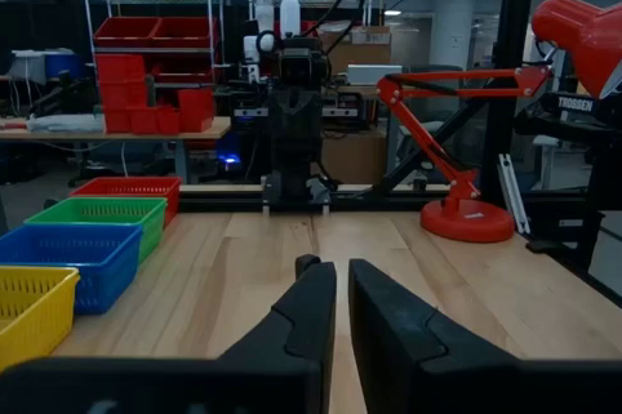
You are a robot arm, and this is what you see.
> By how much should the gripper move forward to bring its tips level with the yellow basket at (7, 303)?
10.2 in.
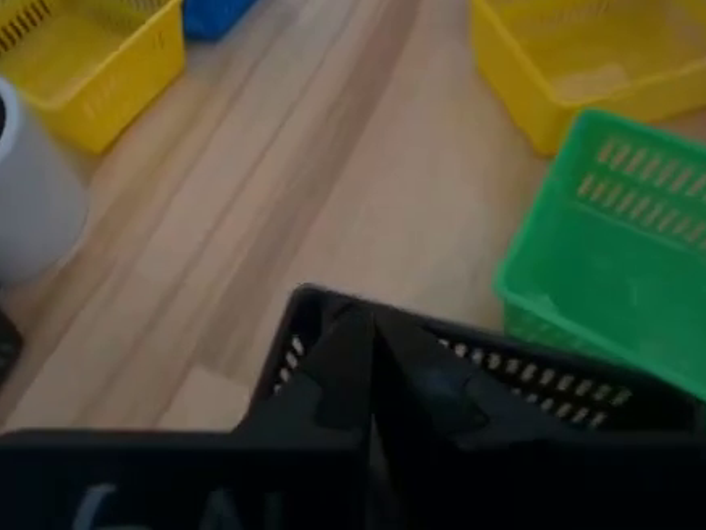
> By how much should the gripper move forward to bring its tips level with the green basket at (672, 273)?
6.0 in.
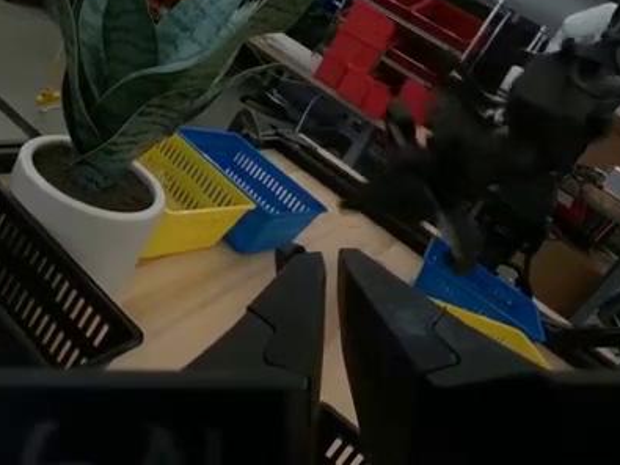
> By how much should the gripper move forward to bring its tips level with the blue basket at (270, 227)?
13.4 in.
